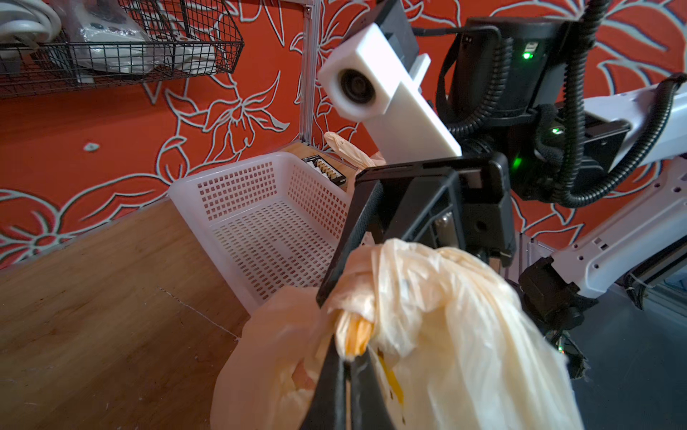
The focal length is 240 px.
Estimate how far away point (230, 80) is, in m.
0.601
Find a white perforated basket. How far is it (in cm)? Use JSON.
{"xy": [263, 211], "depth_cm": 56.6}
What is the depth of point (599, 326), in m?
0.487
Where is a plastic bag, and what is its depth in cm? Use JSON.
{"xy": [471, 369], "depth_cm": 7.7}
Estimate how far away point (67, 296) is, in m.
0.366
